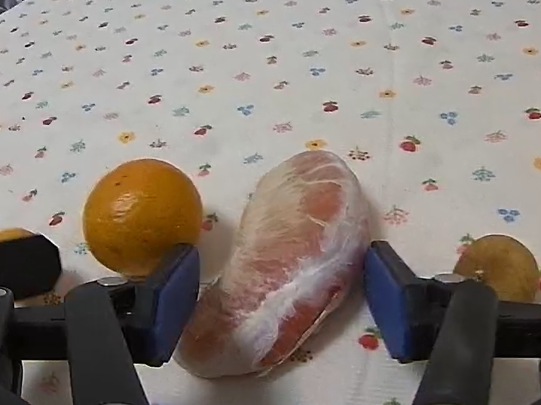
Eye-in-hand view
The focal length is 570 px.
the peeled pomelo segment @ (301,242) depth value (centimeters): 14
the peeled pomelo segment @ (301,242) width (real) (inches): 1
